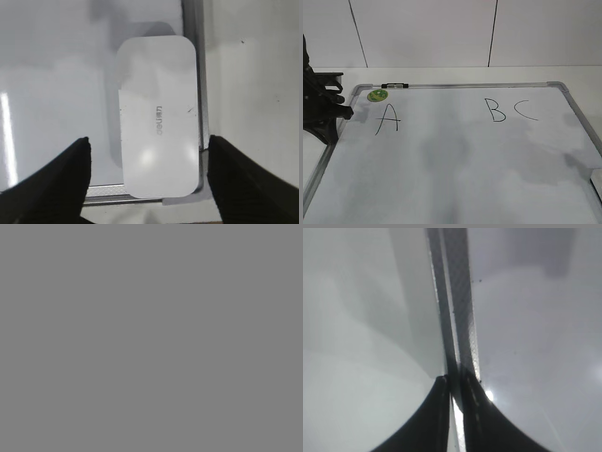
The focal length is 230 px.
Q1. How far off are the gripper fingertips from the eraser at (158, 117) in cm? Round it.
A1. 6

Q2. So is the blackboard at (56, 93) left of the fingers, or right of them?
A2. left

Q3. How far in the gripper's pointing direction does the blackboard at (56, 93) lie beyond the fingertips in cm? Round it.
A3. 10

